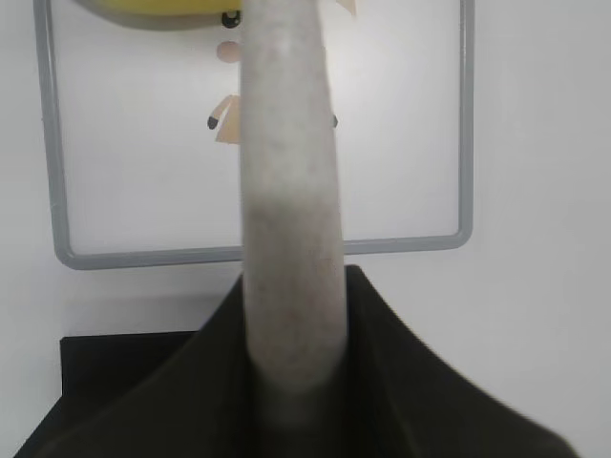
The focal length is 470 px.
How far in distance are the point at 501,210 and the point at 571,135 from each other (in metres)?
0.06

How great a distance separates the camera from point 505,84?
257mm

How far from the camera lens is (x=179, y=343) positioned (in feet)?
0.83

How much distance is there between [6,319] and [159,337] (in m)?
0.08

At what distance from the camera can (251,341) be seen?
0.300 ft

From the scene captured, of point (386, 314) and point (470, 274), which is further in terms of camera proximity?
point (470, 274)

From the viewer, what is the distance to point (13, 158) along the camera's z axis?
0.779 feet

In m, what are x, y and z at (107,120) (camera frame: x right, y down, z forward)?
(-0.100, -0.045, 0.235)

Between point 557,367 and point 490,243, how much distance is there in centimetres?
8.9

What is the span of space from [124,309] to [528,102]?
0.25m

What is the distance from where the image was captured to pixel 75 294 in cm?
24.8

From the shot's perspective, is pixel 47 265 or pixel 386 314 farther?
pixel 47 265

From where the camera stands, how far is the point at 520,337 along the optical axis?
0.908ft

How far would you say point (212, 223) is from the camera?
0.25 meters

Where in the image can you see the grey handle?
[287, 190]

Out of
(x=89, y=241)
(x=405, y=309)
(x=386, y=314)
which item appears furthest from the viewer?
(x=405, y=309)

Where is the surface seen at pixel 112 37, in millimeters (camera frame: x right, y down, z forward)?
(-95, -85, 231)

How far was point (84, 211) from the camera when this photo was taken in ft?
0.79
